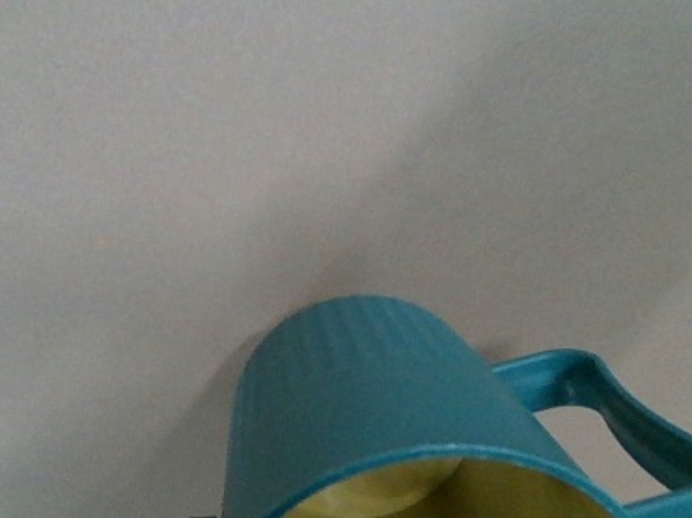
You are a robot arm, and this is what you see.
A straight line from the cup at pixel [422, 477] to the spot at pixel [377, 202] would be 90 mm long.
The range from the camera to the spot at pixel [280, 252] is 238 mm.
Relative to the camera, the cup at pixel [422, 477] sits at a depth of 230 mm.
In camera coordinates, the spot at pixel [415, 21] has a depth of 222 mm.
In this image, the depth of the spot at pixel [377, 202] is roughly 238 mm.
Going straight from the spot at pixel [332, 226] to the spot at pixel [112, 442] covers 110 mm.
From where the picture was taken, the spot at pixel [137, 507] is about 256 mm away.
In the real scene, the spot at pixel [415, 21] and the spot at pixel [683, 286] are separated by 133 mm, point to point.
